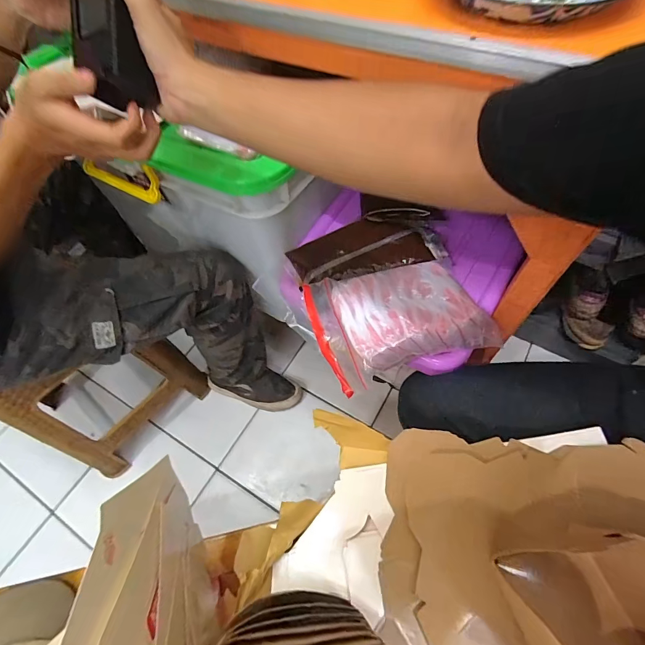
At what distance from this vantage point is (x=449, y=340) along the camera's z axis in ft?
1.64

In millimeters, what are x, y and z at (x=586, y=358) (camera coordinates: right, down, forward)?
(706, 96, 978)

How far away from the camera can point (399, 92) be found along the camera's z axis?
0.966 feet

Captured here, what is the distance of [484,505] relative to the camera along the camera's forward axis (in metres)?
0.35

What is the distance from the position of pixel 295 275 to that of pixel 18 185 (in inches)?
14.76

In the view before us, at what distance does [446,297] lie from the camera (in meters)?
0.52

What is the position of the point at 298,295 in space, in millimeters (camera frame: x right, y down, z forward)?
(-41, -45, 618)

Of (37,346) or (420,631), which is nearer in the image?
(420,631)

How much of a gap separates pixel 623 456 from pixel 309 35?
54.8 cm

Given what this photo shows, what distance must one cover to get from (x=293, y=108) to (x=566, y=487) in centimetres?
43.7

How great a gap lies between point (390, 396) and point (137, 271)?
0.70 meters

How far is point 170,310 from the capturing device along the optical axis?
2.039 feet

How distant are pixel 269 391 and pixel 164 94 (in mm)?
766

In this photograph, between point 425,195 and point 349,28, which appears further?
point 349,28

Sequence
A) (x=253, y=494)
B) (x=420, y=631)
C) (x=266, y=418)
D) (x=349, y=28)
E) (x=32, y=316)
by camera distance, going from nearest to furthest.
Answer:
1. (x=420, y=631)
2. (x=349, y=28)
3. (x=32, y=316)
4. (x=253, y=494)
5. (x=266, y=418)

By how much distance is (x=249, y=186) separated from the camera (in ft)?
1.59

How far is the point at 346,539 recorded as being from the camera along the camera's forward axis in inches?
13.95

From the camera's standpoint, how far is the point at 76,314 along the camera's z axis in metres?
0.57

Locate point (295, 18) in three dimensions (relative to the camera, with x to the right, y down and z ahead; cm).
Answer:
(-3.0, -32.7, 39.4)

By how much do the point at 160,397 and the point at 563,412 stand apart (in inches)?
32.45

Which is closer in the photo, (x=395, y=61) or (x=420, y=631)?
(x=420, y=631)

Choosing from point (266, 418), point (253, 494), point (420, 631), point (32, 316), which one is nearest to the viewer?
point (420, 631)

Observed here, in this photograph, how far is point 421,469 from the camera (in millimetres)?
359
